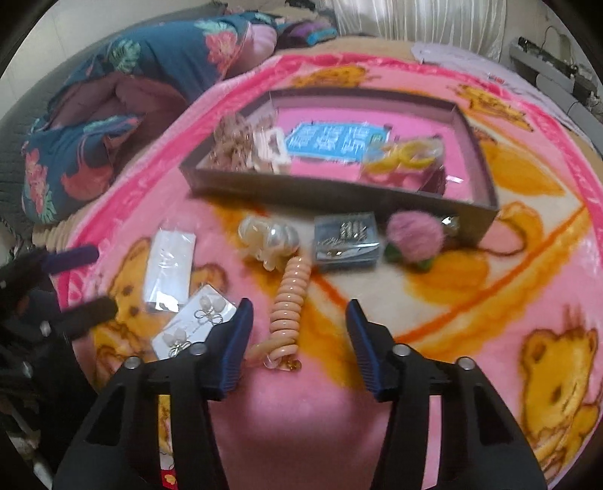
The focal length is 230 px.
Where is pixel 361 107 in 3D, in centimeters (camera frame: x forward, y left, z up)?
(29.3, -9.3, 20.9)

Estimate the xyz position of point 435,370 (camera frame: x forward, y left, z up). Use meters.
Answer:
(0.065, -0.050, -0.045)

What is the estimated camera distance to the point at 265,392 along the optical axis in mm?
114

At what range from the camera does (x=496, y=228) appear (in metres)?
0.151

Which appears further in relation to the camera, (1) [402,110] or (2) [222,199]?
(1) [402,110]

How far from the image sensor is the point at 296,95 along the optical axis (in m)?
0.316

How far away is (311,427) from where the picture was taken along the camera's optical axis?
99mm

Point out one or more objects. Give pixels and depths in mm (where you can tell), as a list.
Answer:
- folded floral quilt [124,94]
- shallow grey box [339,192]: 162 mm
- grey clip box [346,238]: 150 mm
- peach spiral hair tie [288,305]
- pink pompom [412,238]: 134 mm
- blanket [508,264]

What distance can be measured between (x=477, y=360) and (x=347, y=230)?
4.94 inches

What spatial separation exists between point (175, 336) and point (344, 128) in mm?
282

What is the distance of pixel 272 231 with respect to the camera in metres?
0.142

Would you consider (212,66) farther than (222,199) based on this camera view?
Yes

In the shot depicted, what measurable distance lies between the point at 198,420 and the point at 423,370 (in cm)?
7.1

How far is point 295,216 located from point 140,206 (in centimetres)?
22.8

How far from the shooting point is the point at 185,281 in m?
0.165

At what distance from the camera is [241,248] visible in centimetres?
18.2

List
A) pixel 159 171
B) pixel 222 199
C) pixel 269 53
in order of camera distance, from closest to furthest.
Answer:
pixel 222 199 → pixel 159 171 → pixel 269 53

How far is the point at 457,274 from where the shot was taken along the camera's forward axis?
13.7 centimetres
